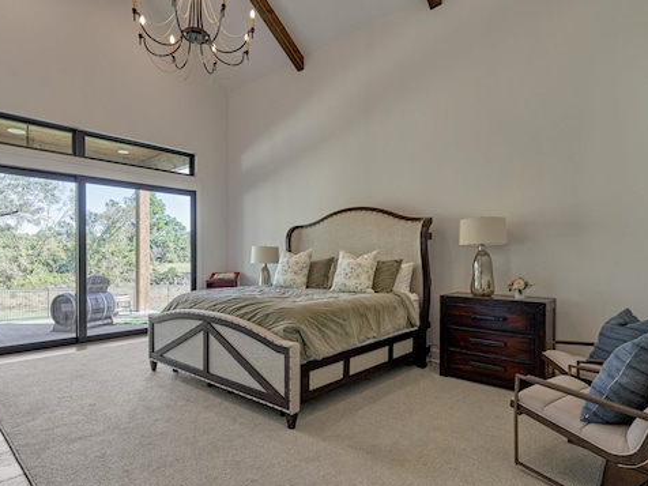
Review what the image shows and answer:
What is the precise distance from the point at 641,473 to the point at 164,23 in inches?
296

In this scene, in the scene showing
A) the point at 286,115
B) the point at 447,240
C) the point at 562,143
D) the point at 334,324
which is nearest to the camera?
the point at 334,324

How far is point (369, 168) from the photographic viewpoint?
5134 mm

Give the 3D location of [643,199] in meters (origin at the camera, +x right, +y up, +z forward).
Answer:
(2.67, 0.36, 3.43)

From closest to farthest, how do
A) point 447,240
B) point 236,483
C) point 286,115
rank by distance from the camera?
point 236,483 → point 447,240 → point 286,115

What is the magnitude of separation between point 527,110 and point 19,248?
236 inches

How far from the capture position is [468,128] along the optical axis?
14.4ft

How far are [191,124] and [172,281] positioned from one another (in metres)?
2.60

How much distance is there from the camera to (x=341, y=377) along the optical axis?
3.18 m

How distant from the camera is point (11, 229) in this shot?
463 cm

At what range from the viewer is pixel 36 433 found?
2.48 meters

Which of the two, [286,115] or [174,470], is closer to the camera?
[174,470]

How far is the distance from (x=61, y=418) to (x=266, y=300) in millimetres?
1743

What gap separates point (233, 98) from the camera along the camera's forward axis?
6.95 m

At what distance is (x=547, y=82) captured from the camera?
393cm

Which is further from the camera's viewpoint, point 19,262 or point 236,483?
point 19,262

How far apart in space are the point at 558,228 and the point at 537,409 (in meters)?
2.26

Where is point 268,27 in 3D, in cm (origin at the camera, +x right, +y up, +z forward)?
(-79, 301, 557)

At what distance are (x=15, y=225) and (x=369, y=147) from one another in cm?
453

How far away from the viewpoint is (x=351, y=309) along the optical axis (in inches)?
131

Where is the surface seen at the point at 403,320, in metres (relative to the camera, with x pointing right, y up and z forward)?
(0.80, -0.79, 3.96)

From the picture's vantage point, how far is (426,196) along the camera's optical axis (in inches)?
184

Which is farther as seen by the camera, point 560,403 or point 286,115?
point 286,115
